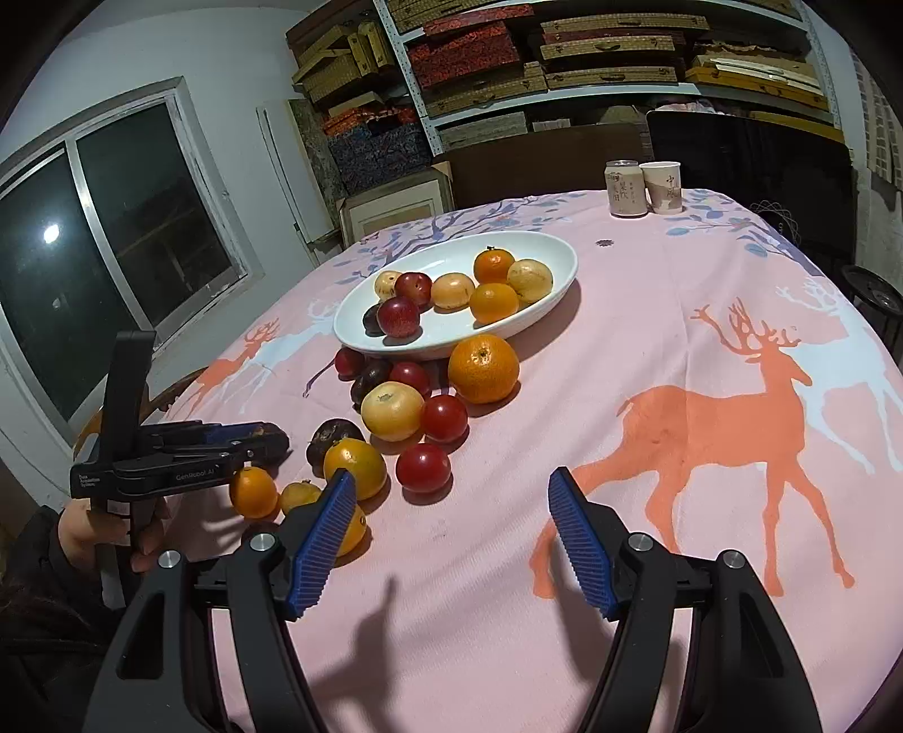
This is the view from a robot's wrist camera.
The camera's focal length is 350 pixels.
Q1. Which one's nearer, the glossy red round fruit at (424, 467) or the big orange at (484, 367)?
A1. glossy red round fruit

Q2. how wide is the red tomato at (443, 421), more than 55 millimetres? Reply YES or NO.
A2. NO

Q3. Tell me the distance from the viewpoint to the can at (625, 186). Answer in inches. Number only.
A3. 16.7

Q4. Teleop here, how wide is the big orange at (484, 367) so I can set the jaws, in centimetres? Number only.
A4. 4.6

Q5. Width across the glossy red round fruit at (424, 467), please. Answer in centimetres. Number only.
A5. 3.0

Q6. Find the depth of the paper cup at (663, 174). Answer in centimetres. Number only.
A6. 38.8

